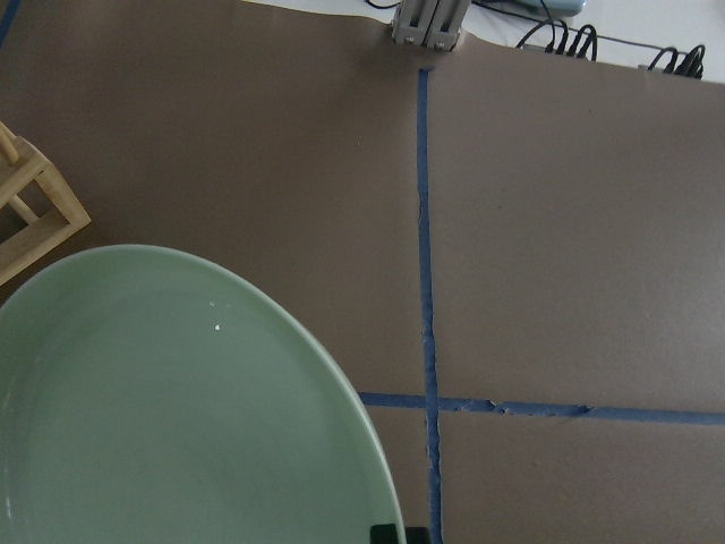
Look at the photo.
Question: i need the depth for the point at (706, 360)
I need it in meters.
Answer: Around 0.462 m.

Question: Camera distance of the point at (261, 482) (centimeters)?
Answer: Around 17.1 cm.

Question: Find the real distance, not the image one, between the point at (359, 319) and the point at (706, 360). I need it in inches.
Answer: Around 12.2 in.

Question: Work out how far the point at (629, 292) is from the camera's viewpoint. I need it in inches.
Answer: Around 18.8 in.

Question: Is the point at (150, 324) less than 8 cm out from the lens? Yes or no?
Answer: No.

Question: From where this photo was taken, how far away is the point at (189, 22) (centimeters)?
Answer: Around 51.8 cm.

